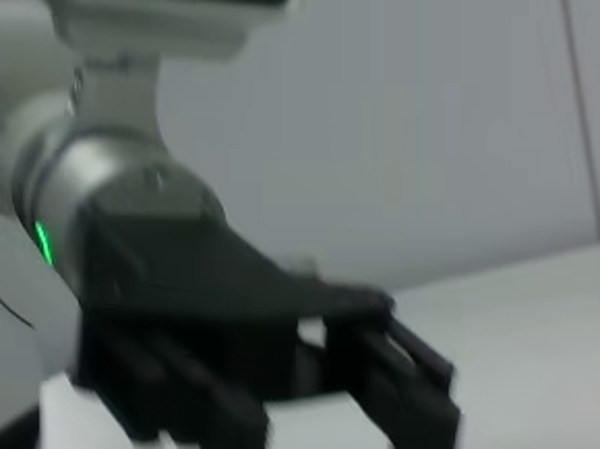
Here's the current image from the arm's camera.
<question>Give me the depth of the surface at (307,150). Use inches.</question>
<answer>The depth is 34 inches.</answer>
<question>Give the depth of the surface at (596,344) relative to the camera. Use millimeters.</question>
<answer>Estimated at 677 millimeters.</answer>
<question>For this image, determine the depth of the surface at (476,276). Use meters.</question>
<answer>Roughly 0.86 meters.</answer>
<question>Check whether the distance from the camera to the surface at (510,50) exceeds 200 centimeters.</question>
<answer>Nope.</answer>
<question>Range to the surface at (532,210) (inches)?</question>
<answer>35 inches, roughly.</answer>
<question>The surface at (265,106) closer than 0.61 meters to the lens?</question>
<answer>Nope.</answer>
